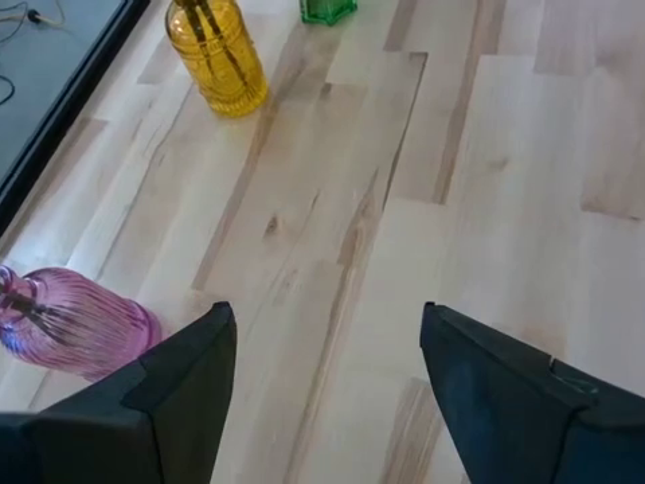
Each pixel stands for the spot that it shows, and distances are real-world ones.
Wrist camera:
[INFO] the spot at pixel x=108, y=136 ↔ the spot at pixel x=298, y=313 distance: 11.5 inches.
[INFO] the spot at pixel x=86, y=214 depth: 15.7 inches.
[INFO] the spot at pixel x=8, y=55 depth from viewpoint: 84.5 inches.
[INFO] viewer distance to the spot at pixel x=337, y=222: 13.5 inches.
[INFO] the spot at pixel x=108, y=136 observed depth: 17.4 inches.
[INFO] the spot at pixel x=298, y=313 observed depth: 12.4 inches.
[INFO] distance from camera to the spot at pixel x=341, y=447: 10.7 inches.
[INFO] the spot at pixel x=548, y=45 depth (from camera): 14.9 inches.
